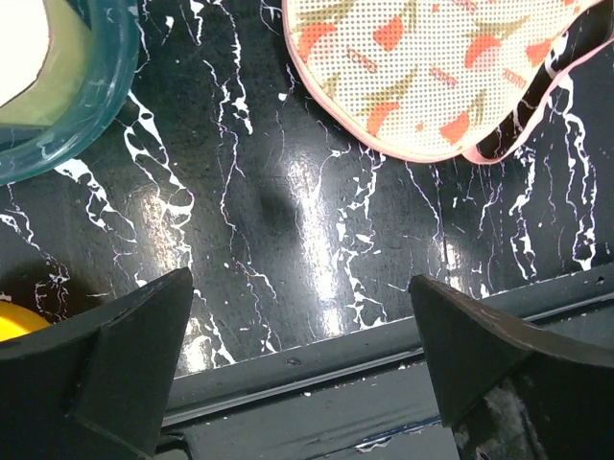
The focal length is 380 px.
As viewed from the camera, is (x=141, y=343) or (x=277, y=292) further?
(x=277, y=292)

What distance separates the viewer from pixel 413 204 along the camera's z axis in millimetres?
305

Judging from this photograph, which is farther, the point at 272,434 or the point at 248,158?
the point at 272,434

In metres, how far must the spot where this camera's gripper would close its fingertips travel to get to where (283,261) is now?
0.147

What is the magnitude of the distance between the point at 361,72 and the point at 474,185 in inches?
5.65

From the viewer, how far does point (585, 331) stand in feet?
1.159

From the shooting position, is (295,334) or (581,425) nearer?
(581,425)

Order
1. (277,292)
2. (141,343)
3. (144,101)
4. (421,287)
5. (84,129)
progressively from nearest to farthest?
(141,343) < (421,287) < (84,129) < (144,101) < (277,292)

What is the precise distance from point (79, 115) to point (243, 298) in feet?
0.548

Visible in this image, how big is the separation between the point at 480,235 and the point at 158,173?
26.4cm

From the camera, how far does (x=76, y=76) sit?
178 mm

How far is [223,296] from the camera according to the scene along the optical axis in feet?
0.957

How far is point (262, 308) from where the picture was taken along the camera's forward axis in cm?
29.8

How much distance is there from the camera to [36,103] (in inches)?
6.59

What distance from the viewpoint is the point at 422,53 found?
0.242 m

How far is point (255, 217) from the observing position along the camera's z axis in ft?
0.938

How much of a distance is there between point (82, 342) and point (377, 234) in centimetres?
24.9

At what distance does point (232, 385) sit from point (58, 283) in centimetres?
15.5

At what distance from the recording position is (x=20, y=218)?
259mm

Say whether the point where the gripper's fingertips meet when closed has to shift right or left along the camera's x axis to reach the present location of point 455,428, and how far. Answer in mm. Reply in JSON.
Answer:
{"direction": "right", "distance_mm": 45}

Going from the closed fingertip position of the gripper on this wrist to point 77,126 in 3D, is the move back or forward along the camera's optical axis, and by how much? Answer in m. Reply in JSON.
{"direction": "forward", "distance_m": 0.041}

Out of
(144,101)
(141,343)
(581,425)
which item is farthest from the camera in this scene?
(144,101)

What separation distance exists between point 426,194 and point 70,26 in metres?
0.254

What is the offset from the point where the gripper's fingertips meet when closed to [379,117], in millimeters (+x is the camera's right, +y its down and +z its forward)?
(48, -96, 95)

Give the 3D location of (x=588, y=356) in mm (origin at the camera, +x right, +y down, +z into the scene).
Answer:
(54, 24, 71)

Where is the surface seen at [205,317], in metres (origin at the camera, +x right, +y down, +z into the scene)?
(-0.080, 0.066, 0.292)

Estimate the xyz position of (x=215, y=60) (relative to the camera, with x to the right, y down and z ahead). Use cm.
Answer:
(-6.6, -12.2, 26.3)
